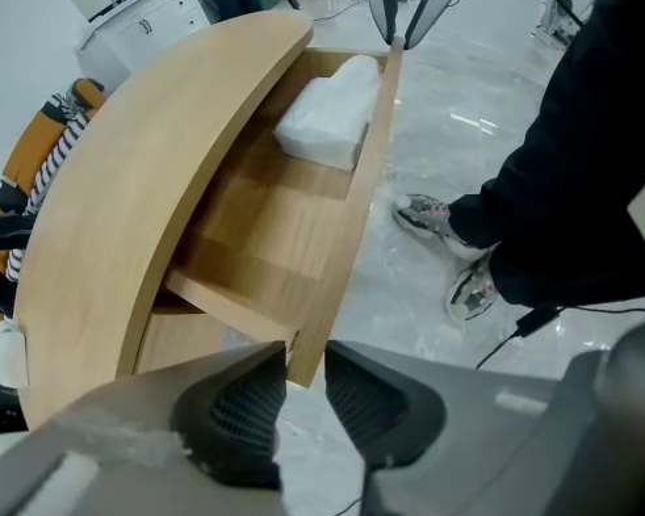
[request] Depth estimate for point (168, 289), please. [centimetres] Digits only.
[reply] 14.2
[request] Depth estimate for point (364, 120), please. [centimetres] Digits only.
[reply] 16.6
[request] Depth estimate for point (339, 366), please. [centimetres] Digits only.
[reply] 9.1
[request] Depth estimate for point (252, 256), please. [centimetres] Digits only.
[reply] 17.8
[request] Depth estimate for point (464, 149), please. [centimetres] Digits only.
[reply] 60.7
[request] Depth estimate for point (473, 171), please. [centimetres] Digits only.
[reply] 58.3
